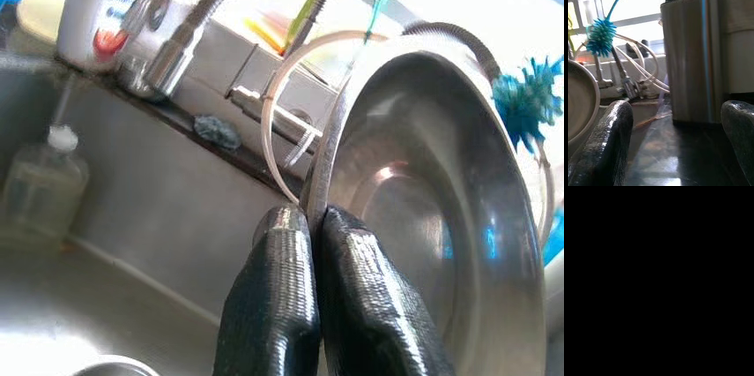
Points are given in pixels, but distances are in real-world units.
How far is the point at [631, 19] located from the point at [590, 2]? Answer in a sentence.
Answer:
The distance of the point at [631, 19] from the point at [590, 2] is about 6.5in.
So how far away from us is the point at [630, 132] in this picture? Tell me briefly.
Answer:
The point at [630, 132] appears at a camera distance of 3.7in.
Is the point at [750, 170] nearer to the camera than the point at [587, 88], or the other way round? Answer in a sentence.
Answer:
The point at [587, 88] and the point at [750, 170] differ in depth, and the closer of them is the point at [750, 170].
What depth would a depth sensor at the camera report for the point at [590, 163]? Answer in a sentence.
Answer:
Looking through the camera, the point at [590, 163] is about 2.1in away.
How far away does the point at [631, 19] sit from the point where this was shot? Tell me briefly.
Answer:
The scene depth at the point at [631, 19] is 24.0in.
Need depth of the point at [680, 40] from the camera. Answer in a sentence.
Answer:
From where the picture was taken, the point at [680, 40] is about 13.1in away.
Tell me the distance from the camera to the point at [590, 2]. Tell me briefly.
Answer:
The point at [590, 2] lies at roughly 25.1in from the camera.
